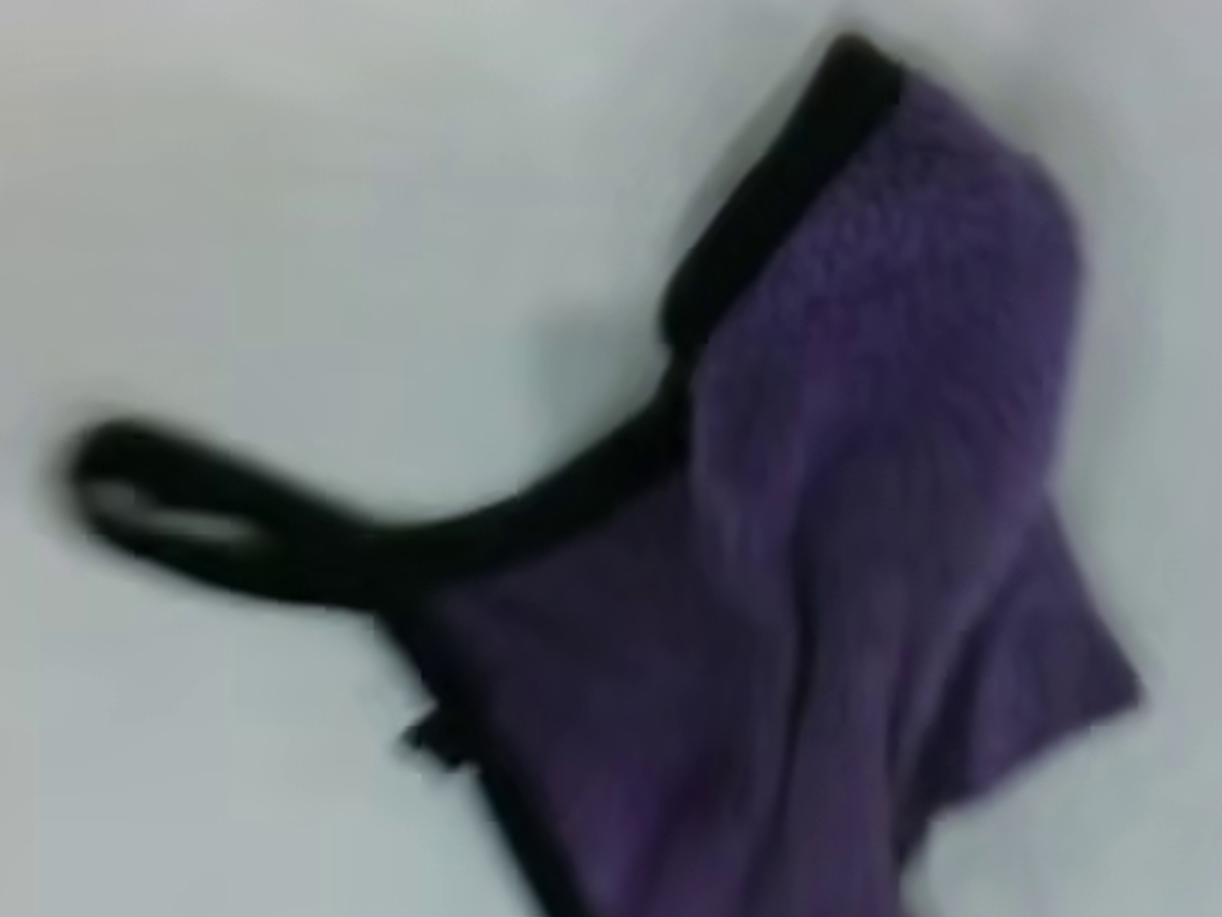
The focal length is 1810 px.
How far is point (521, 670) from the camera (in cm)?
26.1
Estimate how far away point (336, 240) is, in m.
0.243
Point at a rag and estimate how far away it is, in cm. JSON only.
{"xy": [850, 616], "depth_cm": 24.7}
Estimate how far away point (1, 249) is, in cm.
24.5
